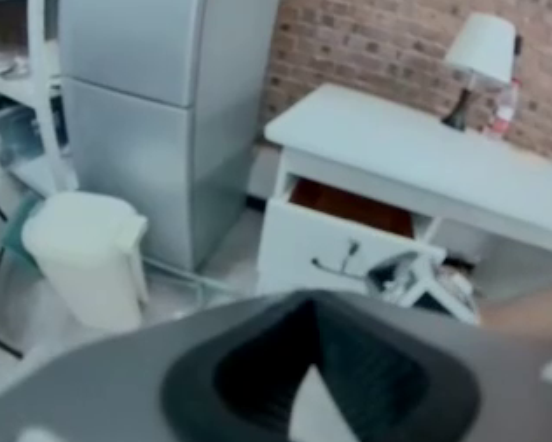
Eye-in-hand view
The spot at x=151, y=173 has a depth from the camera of 72 centimetres.
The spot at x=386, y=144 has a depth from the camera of 46 centimetres.
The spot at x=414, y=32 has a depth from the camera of 71 centimetres.
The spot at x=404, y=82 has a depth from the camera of 84 centimetres.
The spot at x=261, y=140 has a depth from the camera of 119 centimetres.
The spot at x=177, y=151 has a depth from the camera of 64 centimetres.
